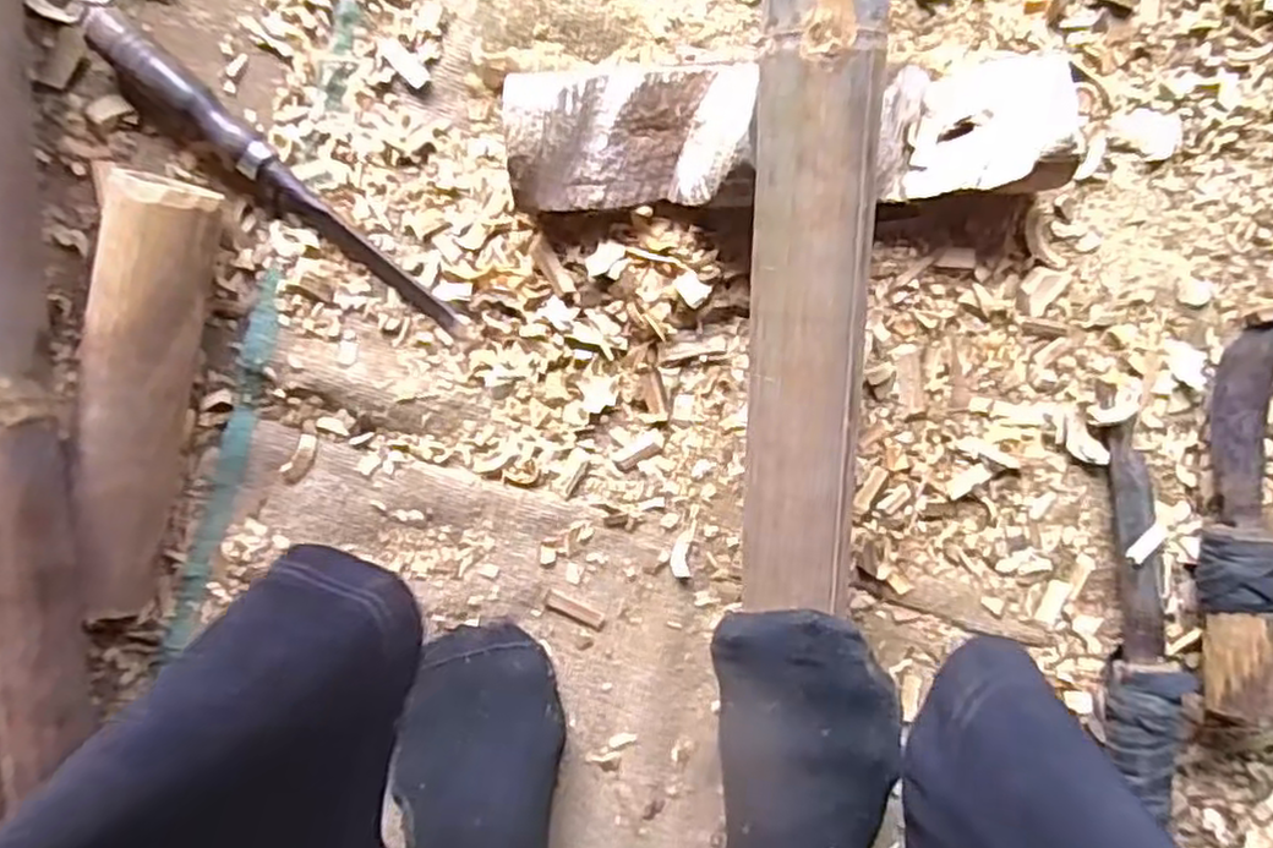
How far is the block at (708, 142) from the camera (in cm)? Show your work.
Edges: (503, 142), (1083, 128)
Actual span ≈ 31.6 cm
Apparent span = √((1083 − 503)² + (142 − 128)²) = 580 px
Focal length ≈ 850 px
Distance = focal length × actual span ÷ apparent span = 850 × 31.6 ÷ 580 = 46.3 cm
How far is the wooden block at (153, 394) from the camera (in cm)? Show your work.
Edges: (162, 176), (119, 620)
Actual span ≈ 24.6 cm
Apparent span = √((162 − 119)² + (620 − 176)²) = 446 px
Distance = focal length × actual span ÷ apparent span = 850 × 24.6 ÷ 446 = 46.9 cm
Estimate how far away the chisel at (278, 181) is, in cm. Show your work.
Edges: (83, 21), (462, 332)
Actual span ≈ 26.6 cm
Apparent span = √((462 − 83)² + (332 − 21)²) = 490 px
Distance = focal length × actual span ÷ apparent span = 850 × 26.6 ÷ 490 = 46.1 cm
